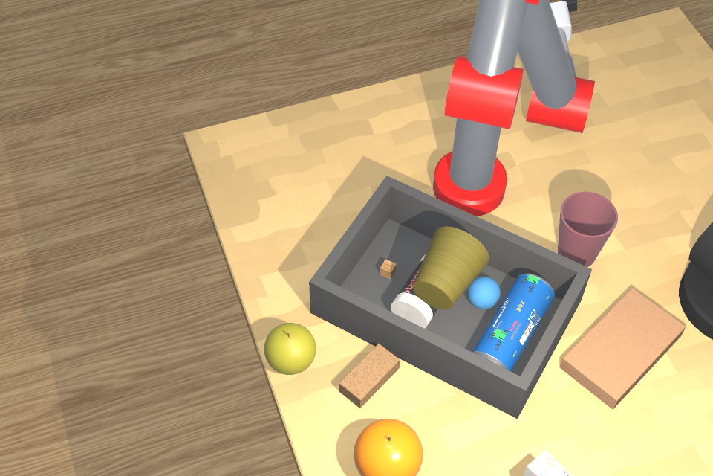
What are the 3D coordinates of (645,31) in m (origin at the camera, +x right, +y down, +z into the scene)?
(0.469, -0.334, 1.695)

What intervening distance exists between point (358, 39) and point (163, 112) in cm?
59.9

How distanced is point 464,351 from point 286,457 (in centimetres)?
106.9

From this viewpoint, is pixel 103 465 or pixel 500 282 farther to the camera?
pixel 103 465

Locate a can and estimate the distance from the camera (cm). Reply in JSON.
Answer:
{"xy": [515, 320], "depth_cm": 130.0}

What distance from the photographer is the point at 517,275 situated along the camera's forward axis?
1402mm

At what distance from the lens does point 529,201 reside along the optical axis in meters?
1.488

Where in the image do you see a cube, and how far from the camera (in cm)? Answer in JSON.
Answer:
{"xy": [388, 269], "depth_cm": 139.4}

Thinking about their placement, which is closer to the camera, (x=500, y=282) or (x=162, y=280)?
(x=500, y=282)

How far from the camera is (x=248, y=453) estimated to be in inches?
88.20

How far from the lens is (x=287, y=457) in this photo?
2.235m

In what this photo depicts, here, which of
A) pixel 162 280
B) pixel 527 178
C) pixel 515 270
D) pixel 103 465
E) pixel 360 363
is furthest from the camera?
pixel 162 280

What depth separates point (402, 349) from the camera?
1316 millimetres

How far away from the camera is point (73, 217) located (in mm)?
2601

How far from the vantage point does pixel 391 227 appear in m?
1.455

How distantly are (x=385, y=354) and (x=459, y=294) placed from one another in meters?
0.121

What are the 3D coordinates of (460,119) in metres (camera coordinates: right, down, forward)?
(0.136, -0.154, 1.359)

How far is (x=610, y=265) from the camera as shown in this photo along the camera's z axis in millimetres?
1426

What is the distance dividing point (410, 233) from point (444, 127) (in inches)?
8.18
